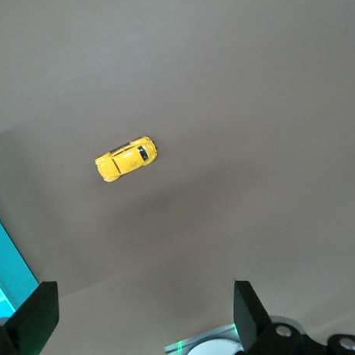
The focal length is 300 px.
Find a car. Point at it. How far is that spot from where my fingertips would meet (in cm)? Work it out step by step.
Where the fingertips would meet: at (146, 286), depth ≈ 16.4 cm
Car: at (126, 158), depth ≈ 49.3 cm
Forward = object depth − fingertip depth = 49.3 − 16.4 = 32.9 cm
Right of the fingertips ≈ -5.4 cm
Down from the fingertips ≈ -8.6 cm
Distance = √(forward² + right² + down²) = √(32.9² + (-5.4)² + (-8.6)²) = 34.4 cm
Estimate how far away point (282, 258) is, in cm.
59.2
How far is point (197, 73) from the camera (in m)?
0.49
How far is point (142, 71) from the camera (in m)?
0.48
